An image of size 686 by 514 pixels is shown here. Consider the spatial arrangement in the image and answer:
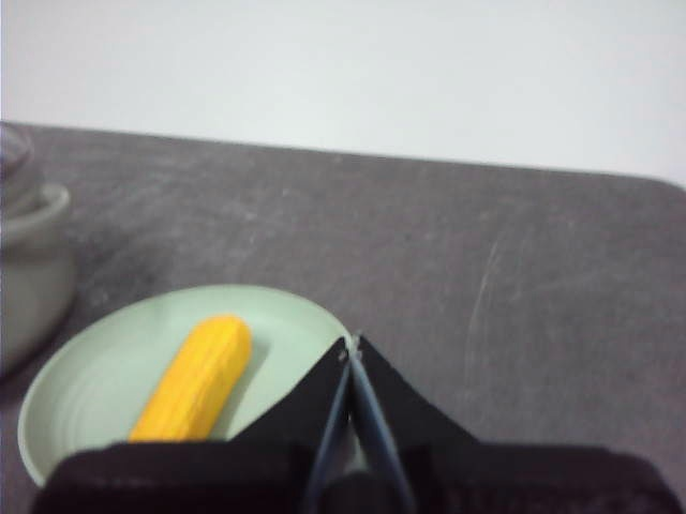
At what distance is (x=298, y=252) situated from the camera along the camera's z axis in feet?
1.640

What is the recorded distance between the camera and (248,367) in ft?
1.128

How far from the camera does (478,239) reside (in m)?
0.536

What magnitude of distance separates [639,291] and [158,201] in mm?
537

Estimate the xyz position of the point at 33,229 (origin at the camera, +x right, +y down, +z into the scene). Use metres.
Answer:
(-0.180, -0.015, 0.275)

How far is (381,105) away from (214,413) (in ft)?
1.918

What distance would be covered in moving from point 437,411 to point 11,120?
108.3 cm

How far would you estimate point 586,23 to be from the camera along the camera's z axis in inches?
25.48

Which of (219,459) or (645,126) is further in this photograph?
(645,126)

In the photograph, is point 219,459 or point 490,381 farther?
point 490,381

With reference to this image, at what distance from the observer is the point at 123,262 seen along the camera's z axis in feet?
1.549

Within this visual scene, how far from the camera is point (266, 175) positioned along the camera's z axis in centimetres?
69.5

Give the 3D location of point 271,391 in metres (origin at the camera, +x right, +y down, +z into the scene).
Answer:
(-0.054, 0.091, 0.324)

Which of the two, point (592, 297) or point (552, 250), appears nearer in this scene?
point (592, 297)

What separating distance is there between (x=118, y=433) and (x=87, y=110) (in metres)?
0.755

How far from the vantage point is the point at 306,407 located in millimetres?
90

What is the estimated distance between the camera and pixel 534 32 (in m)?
0.665
